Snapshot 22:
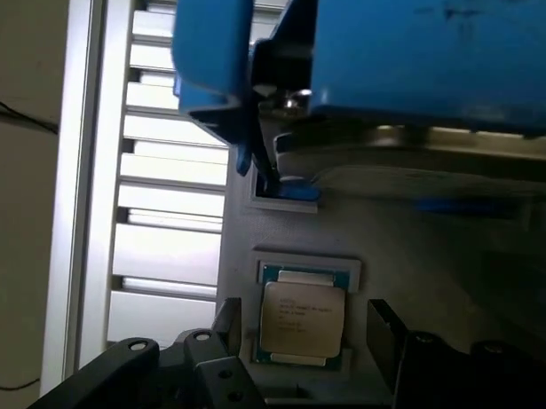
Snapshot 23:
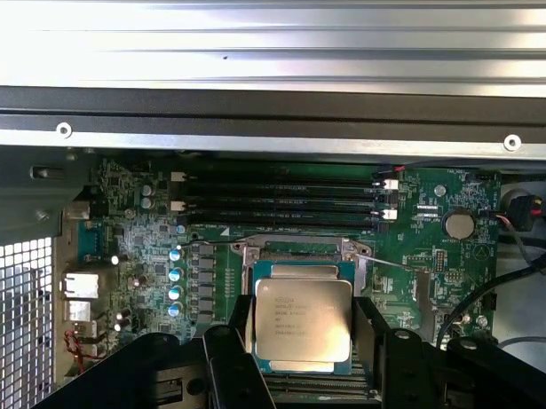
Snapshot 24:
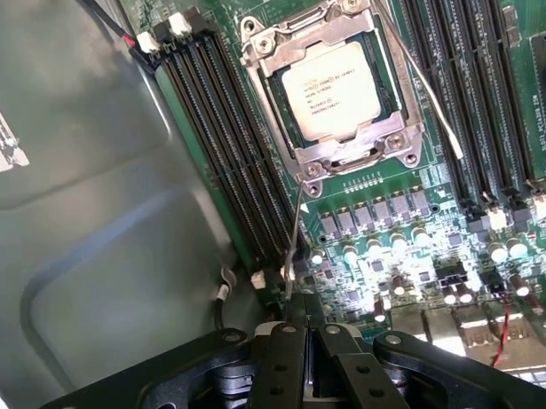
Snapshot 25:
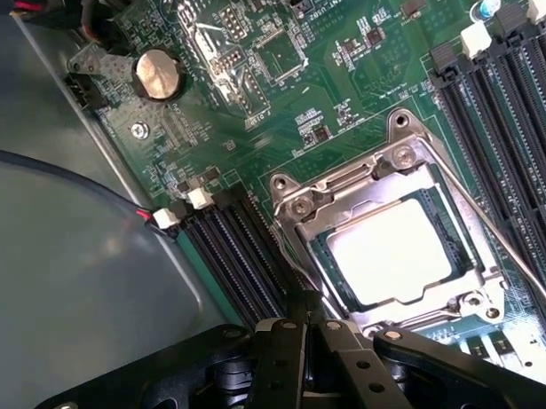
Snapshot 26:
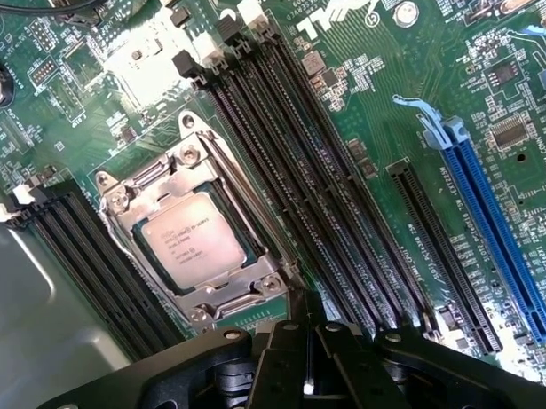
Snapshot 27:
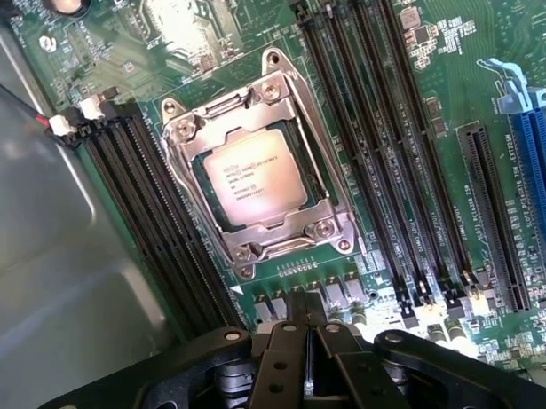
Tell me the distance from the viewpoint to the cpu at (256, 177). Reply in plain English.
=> From the lens, the cpu at (256, 177) is about 0.167 metres away.
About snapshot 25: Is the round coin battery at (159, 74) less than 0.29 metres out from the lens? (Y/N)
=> Y
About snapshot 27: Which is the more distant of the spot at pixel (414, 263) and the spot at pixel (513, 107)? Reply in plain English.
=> Out of the spot at pixel (414, 263) and the spot at pixel (513, 107), the one further from the camera is the spot at pixel (414, 263).
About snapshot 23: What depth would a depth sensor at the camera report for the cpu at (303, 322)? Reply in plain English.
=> The image puts the cpu at (303, 322) at a depth of 0.141 metres.
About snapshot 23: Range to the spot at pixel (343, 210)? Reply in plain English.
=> Relative to the camera, the spot at pixel (343, 210) sits at a depth of 0.256 metres.
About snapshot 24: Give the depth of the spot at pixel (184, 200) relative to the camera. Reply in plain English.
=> The image puts the spot at pixel (184, 200) at a depth of 0.205 metres.
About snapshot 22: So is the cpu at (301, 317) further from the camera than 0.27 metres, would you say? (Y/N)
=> N
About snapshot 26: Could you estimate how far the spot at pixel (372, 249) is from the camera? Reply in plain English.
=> The spot at pixel (372, 249) sits 0.149 metres from the camera.
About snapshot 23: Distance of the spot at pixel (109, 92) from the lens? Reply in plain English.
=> The distance from the camera to the spot at pixel (109, 92) comes out to 0.109 metres.
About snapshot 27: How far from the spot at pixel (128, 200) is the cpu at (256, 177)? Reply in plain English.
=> Going straight from the cpu at (256, 177) to the spot at pixel (128, 200) covers 0.076 metres.
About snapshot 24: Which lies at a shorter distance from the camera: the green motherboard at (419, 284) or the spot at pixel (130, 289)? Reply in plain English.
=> From the camera's viewpoint, the closer of the green motherboard at (419, 284) and the spot at pixel (130, 289) is the spot at pixel (130, 289).
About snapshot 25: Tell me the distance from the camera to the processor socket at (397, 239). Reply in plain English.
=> The processor socket at (397, 239) has a depth from the camera of 0.145 metres.
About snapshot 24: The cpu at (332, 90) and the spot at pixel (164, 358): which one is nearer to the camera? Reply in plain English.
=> Between the cpu at (332, 90) and the spot at pixel (164, 358), the one that comes first in depth is the spot at pixel (164, 358).
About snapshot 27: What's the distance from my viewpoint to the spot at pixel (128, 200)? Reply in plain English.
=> Judging by eye, the spot at pixel (128, 200) is 0.192 metres from the camera.
